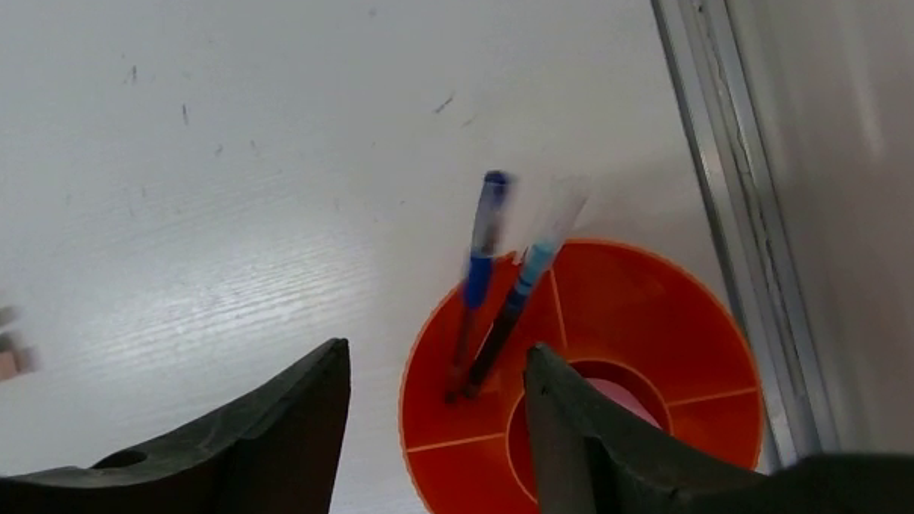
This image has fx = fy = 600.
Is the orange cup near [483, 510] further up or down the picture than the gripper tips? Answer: Down.
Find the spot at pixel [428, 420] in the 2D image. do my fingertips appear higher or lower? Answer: Higher.
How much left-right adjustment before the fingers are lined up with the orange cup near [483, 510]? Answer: 1.7 centimetres to the right.
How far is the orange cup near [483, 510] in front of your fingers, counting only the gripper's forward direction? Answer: 1.0 centimetres.
